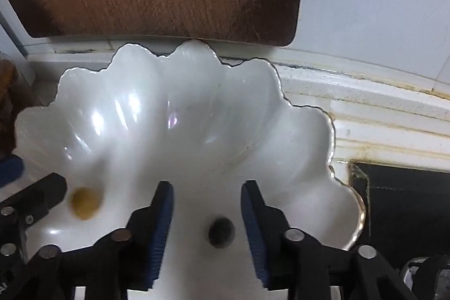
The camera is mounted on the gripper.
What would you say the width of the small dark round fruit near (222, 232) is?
approx. 2.4 centimeters
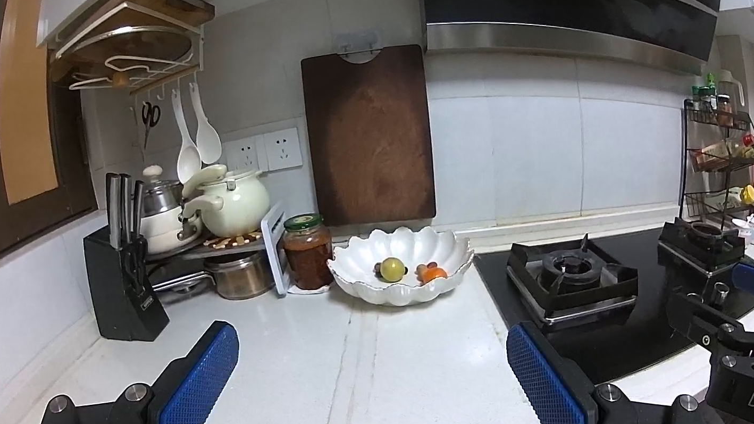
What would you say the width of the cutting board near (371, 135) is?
approx. 26.7 centimeters
